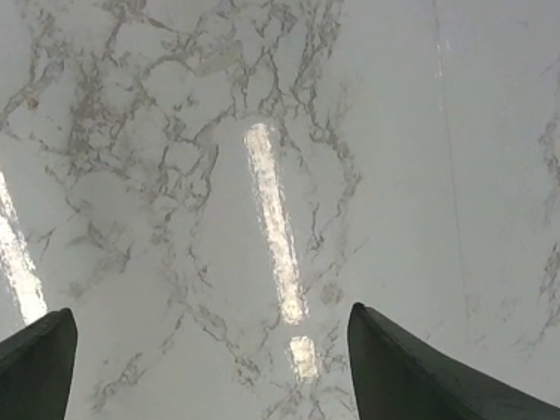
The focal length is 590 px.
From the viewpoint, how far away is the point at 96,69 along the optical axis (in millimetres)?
262

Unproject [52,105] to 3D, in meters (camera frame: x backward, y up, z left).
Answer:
(-0.259, 0.048, 0.103)

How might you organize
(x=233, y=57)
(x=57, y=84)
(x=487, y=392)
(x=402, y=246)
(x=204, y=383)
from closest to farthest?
(x=487, y=392) < (x=57, y=84) < (x=233, y=57) < (x=204, y=383) < (x=402, y=246)

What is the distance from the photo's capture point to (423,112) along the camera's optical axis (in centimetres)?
31.6

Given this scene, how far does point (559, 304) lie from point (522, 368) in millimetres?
45

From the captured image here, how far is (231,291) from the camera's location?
301 mm

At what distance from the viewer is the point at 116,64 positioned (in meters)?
0.265

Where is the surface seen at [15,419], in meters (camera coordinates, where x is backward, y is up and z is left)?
(-0.098, -0.037, 0.047)

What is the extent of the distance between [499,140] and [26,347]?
289mm

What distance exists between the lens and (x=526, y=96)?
332mm

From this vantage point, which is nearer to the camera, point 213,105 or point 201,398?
point 213,105

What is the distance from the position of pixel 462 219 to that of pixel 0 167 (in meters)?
0.242

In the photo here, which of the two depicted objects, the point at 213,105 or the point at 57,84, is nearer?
the point at 57,84

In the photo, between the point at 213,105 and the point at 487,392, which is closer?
the point at 487,392

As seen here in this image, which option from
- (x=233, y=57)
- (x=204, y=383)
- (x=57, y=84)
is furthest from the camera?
(x=204, y=383)

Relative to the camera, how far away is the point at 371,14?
29.8cm

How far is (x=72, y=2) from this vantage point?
0.254m

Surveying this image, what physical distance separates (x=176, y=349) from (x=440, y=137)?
17.8cm

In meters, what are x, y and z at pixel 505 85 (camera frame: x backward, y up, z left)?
(-0.327, 0.065, -0.118)

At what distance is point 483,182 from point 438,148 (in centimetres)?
3.5

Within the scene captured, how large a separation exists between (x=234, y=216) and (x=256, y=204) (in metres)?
0.013

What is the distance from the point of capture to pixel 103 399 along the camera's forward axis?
0.290 meters

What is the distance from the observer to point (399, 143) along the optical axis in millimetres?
315
